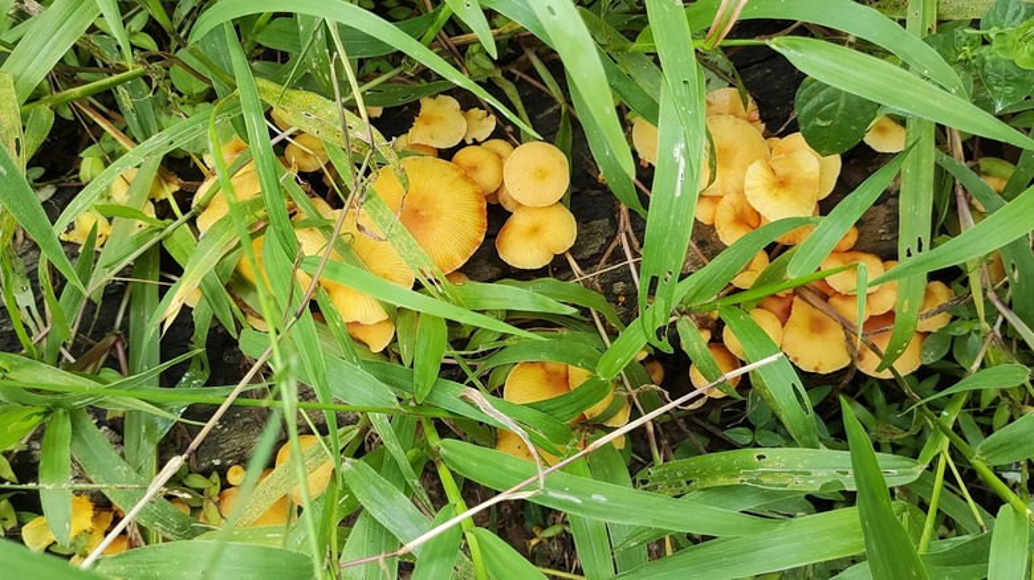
How wide is the cluster of mushrooms at 794,193 from the gripper's point of view? No need to be exact.
Answer: Approximately 114 mm.
If you stretched a string from the curved blade of grass at 599,495 straight to the cluster of mushrooms at 794,193, how long would it be? No need to be exact.
Answer: Approximately 150 mm.
Need the farther of the curved blade of grass at 599,495 and the mushroom cap at 438,208 from the camera.
Answer: The mushroom cap.
Where along the depth axis is the cluster of mushrooms at 794,193, counting from the camera? No need to be exact.
Answer: Approximately 360 mm.
Edge to edge, how wide is the small mushroom at 536,236? No need to be exact.
Answer: Approximately 34 mm.
